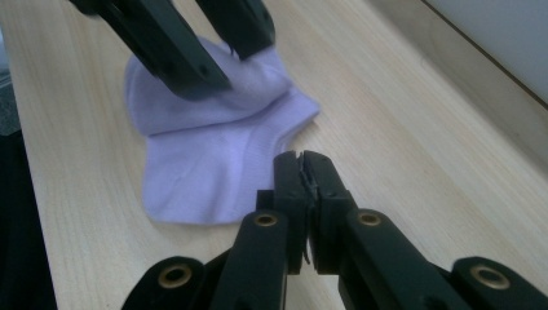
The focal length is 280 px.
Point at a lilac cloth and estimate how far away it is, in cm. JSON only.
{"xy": [217, 137], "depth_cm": 13.8}
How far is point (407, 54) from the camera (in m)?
0.171
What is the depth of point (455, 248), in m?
0.127
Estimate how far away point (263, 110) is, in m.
0.143
